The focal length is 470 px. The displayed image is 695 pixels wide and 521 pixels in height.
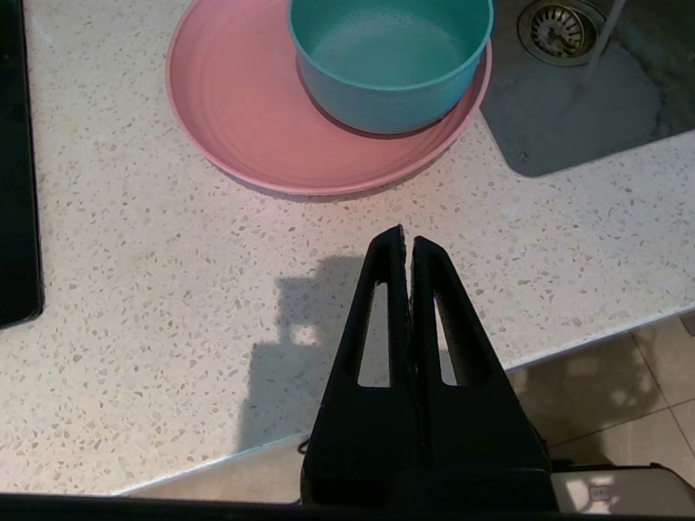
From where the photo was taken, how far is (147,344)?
0.853ft

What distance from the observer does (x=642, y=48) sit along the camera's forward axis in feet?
0.969

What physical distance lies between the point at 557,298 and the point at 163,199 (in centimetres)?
23.4

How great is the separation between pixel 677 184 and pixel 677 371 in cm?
89.8

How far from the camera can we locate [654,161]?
0.265 metres

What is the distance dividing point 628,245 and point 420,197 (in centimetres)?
11.6

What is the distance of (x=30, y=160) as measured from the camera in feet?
0.994

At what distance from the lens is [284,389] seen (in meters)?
0.244

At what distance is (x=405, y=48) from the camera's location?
11.81 inches

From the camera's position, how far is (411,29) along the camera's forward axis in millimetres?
302

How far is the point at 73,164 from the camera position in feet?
0.988

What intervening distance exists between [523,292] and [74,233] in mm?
264

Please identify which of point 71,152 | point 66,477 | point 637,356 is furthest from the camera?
point 637,356

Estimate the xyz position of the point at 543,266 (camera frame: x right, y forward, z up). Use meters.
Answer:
(0.107, 0.251, -0.003)

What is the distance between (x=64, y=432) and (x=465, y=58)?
30.5 cm

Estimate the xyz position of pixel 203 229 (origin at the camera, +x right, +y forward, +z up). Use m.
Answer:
(-0.084, 0.280, 0.018)

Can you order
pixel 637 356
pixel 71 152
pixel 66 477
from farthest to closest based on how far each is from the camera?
1. pixel 637 356
2. pixel 71 152
3. pixel 66 477

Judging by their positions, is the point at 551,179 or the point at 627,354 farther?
the point at 627,354

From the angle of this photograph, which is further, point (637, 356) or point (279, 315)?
point (637, 356)

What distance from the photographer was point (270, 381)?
246 millimetres

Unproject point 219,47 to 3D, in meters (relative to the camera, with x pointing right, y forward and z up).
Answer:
(-0.083, 0.313, 0.141)

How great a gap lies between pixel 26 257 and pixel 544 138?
0.316 meters

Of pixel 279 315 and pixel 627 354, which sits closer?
pixel 279 315
